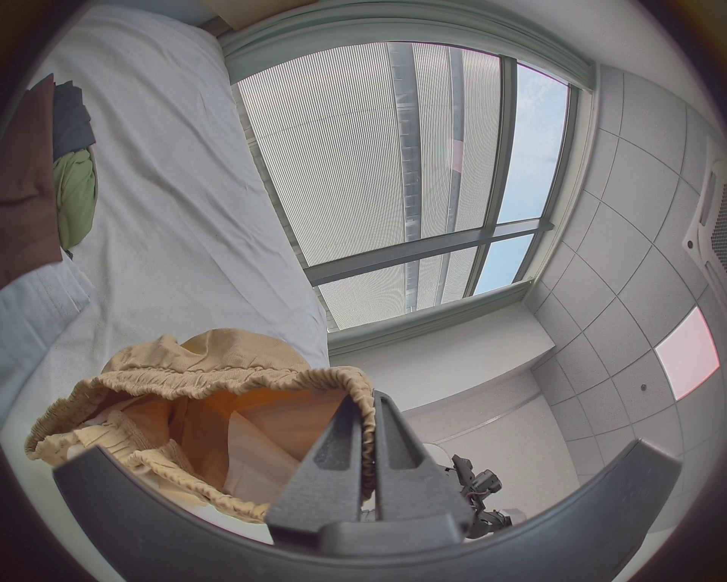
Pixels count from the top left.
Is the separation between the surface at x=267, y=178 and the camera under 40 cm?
No.

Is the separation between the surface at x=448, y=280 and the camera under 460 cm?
Yes.

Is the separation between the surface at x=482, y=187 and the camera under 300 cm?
Yes.

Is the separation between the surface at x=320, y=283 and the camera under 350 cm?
Yes.

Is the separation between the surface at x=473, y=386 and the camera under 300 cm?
Yes.

